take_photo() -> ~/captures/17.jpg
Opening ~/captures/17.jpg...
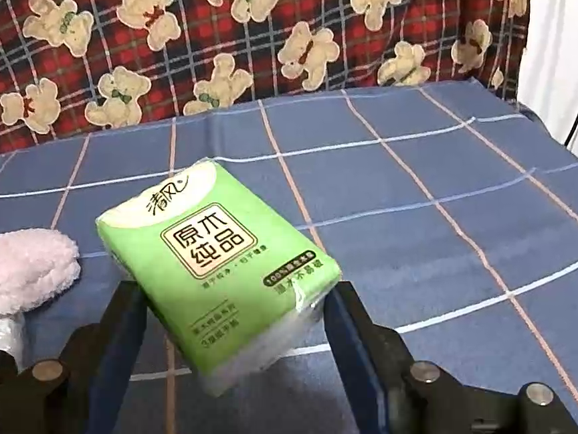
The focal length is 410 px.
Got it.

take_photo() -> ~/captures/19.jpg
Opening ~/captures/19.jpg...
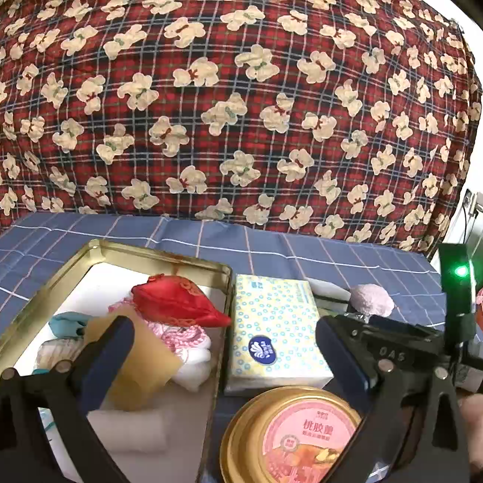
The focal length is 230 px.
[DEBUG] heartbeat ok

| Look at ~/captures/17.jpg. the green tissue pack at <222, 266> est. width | 1.9 inches |
